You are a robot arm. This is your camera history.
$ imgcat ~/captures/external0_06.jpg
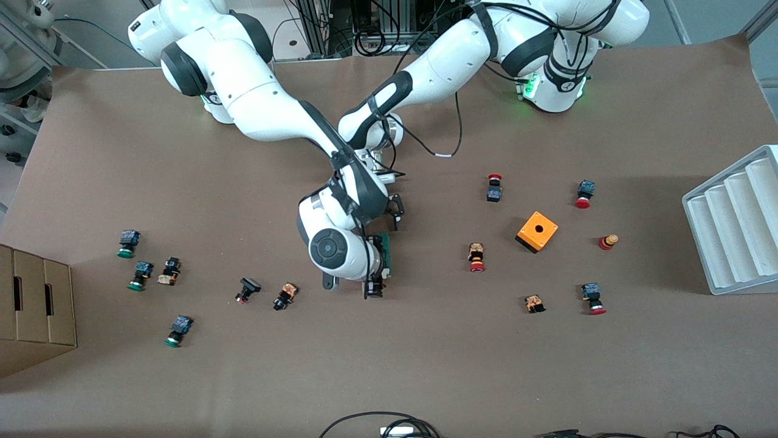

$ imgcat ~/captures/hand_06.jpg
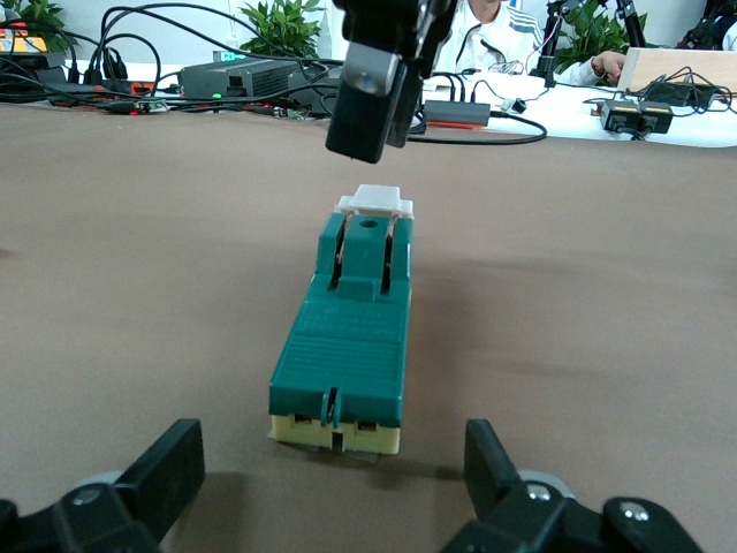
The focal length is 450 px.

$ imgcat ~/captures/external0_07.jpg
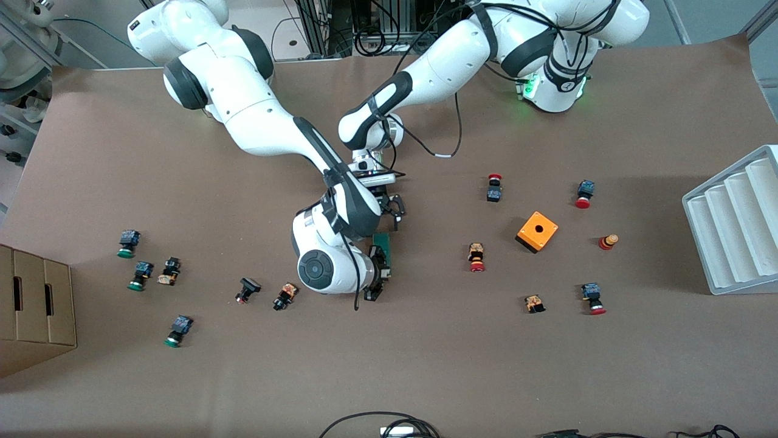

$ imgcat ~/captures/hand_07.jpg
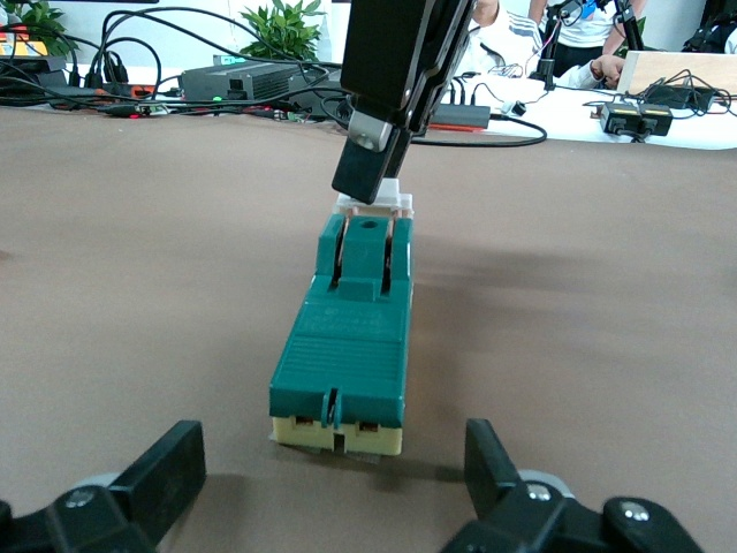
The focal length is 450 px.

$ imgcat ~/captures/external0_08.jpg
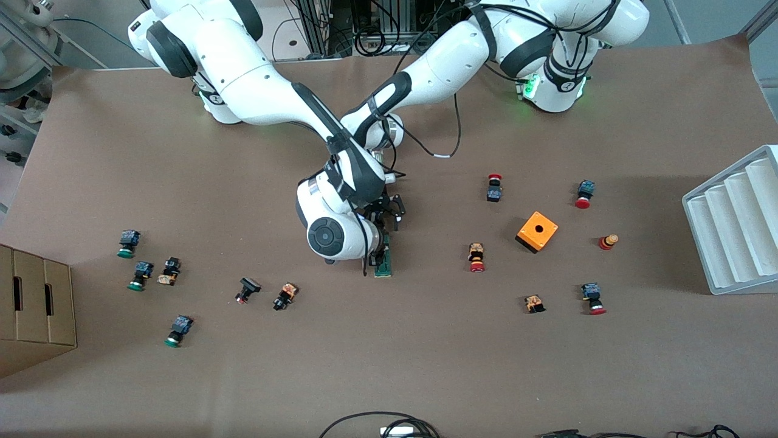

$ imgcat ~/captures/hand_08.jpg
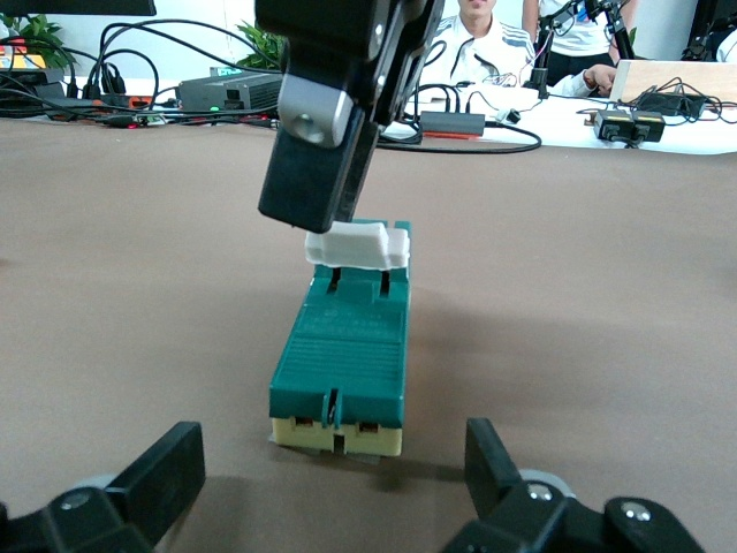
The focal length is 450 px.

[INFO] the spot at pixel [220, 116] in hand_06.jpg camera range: 632mm.
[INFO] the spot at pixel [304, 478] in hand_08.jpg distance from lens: 145mm.
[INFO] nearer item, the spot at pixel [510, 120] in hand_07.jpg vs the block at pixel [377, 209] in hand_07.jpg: The block at pixel [377, 209] in hand_07.jpg.
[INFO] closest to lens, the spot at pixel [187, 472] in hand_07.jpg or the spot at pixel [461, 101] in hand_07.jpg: The spot at pixel [187, 472] in hand_07.jpg.
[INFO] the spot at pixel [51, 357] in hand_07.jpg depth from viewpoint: 193mm.
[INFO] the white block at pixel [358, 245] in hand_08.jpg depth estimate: 178mm.
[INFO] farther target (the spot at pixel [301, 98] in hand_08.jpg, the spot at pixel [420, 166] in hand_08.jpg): The spot at pixel [420, 166] in hand_08.jpg.
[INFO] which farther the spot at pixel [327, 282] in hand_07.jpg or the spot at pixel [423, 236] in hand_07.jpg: The spot at pixel [423, 236] in hand_07.jpg.
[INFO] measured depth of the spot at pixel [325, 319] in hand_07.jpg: 172mm.
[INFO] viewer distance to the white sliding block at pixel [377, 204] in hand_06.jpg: 224mm.
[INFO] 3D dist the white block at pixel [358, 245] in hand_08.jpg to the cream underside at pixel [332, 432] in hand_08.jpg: 71mm.
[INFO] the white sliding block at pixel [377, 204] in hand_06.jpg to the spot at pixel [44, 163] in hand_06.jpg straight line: 391mm.
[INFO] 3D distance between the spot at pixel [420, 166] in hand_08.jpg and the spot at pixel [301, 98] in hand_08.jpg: 367mm.
